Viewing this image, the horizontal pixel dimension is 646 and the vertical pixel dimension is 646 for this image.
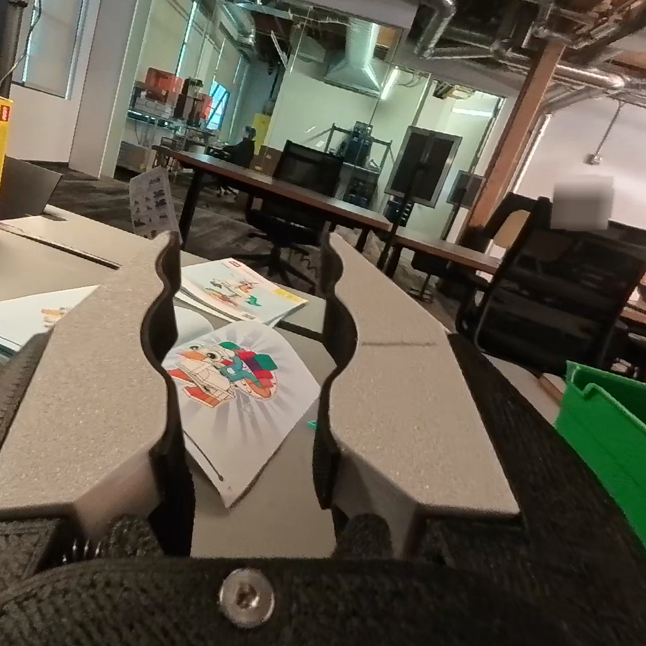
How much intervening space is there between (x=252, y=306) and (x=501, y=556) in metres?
0.46

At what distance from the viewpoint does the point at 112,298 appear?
3.86 inches

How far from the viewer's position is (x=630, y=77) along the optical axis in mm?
5157

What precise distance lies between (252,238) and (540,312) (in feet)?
9.88

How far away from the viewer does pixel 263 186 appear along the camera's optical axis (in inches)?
88.42

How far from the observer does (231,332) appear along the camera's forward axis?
1.183ft

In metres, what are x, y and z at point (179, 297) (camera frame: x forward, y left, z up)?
(0.460, 0.150, 0.027)

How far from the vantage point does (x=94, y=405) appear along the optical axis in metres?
0.07

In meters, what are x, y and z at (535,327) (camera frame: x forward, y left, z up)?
(2.045, -0.839, -0.003)

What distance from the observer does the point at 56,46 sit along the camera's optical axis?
4.07 metres

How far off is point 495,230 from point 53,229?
2.40 metres

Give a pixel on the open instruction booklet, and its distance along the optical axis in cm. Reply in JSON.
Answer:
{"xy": [237, 383], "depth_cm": 30.1}

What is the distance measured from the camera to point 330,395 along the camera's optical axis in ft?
0.27

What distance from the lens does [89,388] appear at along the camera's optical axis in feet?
0.25

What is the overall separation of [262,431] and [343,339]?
0.20 m
